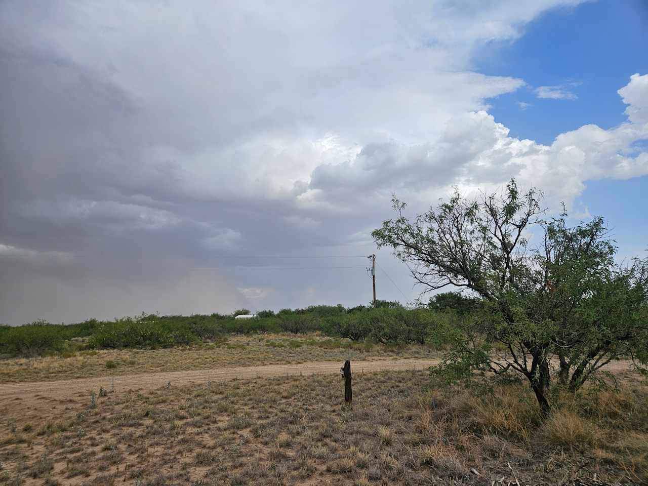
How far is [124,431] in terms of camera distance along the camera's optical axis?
374 inches

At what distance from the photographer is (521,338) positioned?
8.34 metres

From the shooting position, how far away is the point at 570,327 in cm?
867

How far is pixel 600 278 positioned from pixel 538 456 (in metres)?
4.09

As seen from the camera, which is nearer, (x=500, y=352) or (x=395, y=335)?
(x=500, y=352)

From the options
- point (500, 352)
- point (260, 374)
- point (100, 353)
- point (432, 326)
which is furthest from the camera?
point (100, 353)

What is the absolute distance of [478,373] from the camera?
1298 centimetres

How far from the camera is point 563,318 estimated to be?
28.7ft

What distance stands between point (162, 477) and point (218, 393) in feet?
21.5

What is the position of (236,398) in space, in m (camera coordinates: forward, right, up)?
(12.52, -2.67, -4.73)

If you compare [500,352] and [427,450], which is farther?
[500,352]

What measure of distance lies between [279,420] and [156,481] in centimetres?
373

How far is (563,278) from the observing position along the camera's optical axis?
891cm

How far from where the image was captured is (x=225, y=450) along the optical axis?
26.6 ft

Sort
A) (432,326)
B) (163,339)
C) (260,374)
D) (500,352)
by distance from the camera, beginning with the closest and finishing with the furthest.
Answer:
1. (432,326)
2. (260,374)
3. (500,352)
4. (163,339)

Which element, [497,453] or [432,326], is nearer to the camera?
[497,453]

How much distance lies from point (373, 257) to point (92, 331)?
29417 millimetres

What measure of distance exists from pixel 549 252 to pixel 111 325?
1270 inches

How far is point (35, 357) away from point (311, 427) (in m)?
24.2

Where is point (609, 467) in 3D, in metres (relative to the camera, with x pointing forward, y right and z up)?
(6.37, 4.41, -3.47)

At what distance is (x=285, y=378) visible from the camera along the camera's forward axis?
51.0ft

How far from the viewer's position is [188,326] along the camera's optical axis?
122 feet

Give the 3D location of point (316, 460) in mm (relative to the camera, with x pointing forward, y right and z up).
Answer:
(7461, -142, -3946)
